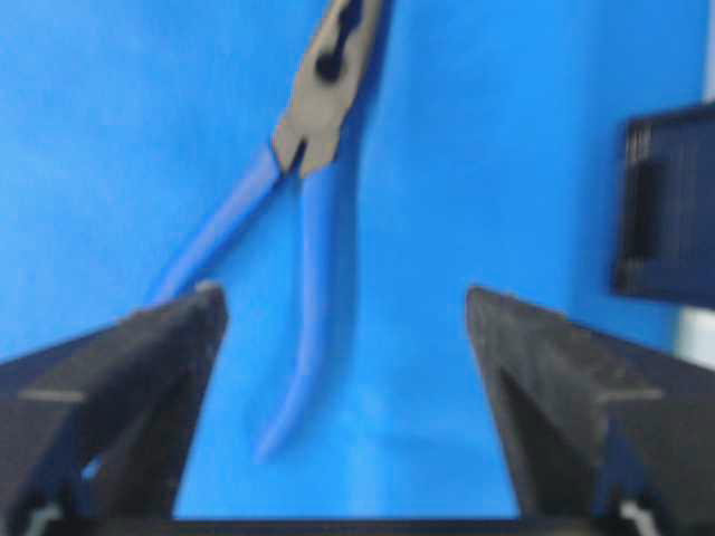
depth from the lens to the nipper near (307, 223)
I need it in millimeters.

213

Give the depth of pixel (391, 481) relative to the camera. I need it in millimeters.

220

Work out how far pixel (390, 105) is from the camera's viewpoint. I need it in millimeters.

214

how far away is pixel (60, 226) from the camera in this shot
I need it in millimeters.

222

